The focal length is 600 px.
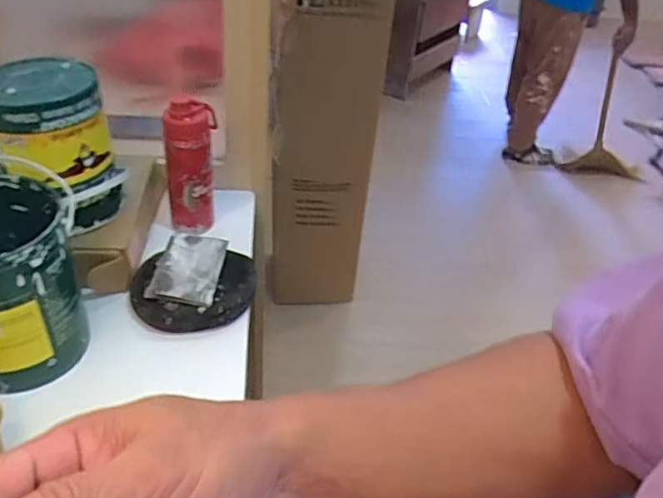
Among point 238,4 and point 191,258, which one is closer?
point 191,258

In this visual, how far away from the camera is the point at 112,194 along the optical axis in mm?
836

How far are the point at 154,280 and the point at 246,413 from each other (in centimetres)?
56.0

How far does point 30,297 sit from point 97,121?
264 millimetres

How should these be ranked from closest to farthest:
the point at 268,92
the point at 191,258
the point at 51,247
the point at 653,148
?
the point at 51,247
the point at 191,258
the point at 268,92
the point at 653,148

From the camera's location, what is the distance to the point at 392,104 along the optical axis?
258.6 centimetres

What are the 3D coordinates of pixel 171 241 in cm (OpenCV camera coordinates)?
(-22.7, -1.1, 84.2)

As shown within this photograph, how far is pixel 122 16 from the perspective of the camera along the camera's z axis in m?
1.09

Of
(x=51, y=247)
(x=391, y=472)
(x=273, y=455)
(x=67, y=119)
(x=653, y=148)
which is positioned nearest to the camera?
(x=273, y=455)

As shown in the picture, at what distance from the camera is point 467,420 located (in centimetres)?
33.1

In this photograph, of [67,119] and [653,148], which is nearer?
[67,119]

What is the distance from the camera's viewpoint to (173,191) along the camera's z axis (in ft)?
2.92

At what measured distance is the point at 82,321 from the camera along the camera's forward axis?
0.75 m

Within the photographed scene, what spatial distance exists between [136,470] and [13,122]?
0.61m

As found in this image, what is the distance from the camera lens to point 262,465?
0.25 meters

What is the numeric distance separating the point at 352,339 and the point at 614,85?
1.53 m

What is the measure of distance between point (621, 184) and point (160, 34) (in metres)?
2.02

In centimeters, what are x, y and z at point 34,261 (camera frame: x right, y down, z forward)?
(-30.8, 1.3, 60.8)

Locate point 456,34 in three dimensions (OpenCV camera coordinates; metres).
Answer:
(0.560, -0.967, 2.750)

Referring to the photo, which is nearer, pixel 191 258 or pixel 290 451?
pixel 290 451

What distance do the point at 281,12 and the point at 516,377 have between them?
1.07 metres

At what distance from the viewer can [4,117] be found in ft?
2.27

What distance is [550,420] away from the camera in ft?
1.12
